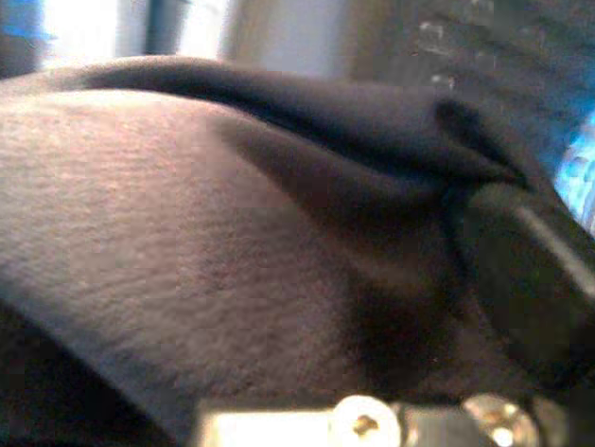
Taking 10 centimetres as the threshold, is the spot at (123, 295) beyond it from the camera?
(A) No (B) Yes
A
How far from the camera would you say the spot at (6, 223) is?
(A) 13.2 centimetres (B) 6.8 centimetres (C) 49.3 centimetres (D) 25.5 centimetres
B
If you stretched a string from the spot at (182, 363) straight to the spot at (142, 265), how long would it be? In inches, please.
0.7 inches
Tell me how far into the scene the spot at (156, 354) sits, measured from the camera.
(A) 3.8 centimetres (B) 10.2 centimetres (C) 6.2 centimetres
C
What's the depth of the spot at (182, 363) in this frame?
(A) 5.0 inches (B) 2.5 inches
B
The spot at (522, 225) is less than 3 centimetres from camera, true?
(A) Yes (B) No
B
